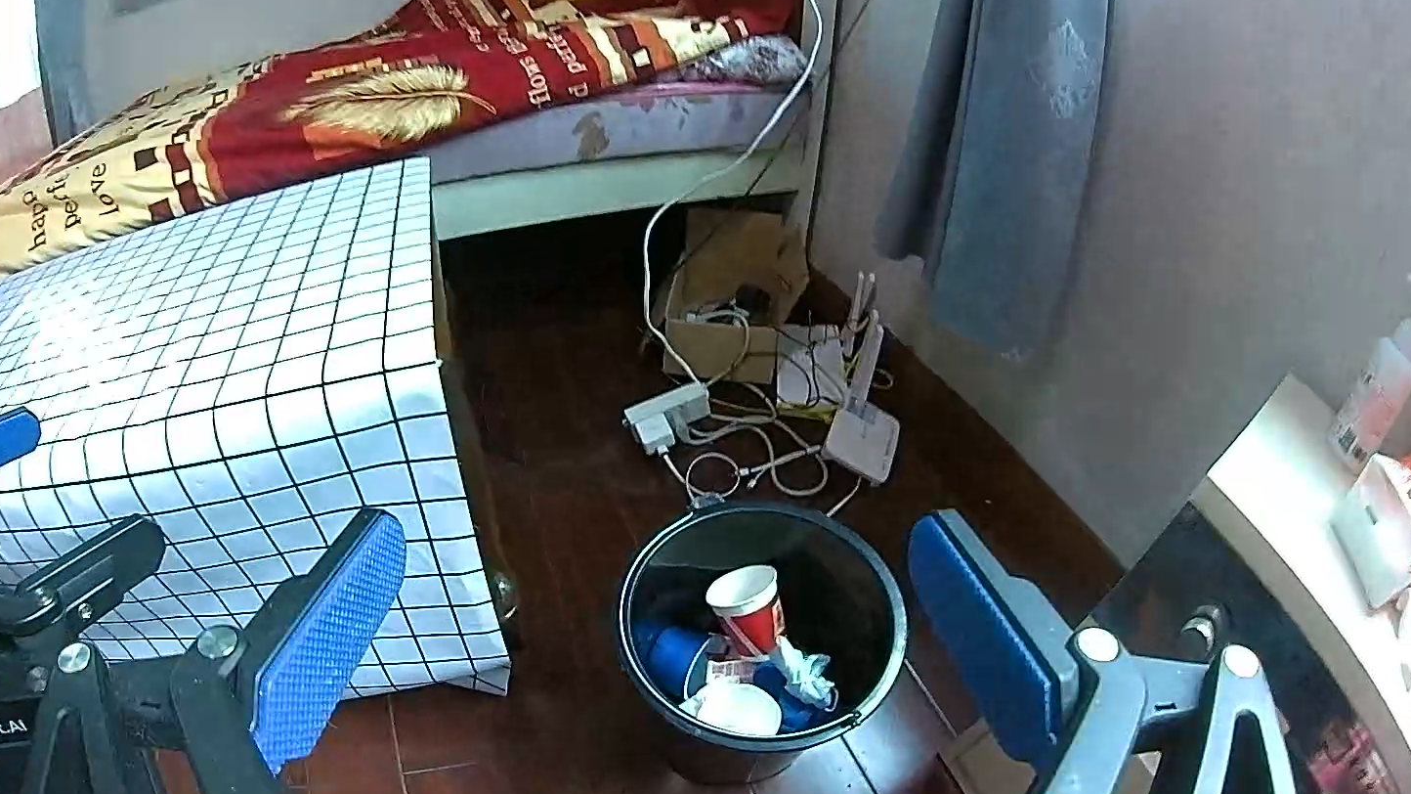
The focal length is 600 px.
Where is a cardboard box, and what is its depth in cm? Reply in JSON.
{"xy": [739, 249], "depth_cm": 117.7}
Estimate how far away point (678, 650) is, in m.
0.537
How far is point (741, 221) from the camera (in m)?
1.158
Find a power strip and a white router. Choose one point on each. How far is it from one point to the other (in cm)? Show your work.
Power strip: pixel (652, 421), depth ≈ 89.8 cm
White router: pixel (864, 434), depth ≈ 89.0 cm
Gap in the image plane ≈ 33.2 cm
Depth gap = 89.8 - 89.0 = 0.8 cm
Total distance = sqrt(gap in the image plane^2 + depth gap^2) = sqrt(33.2^2 + 0.8^2) = 33.2 cm
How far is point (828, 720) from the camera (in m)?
0.436
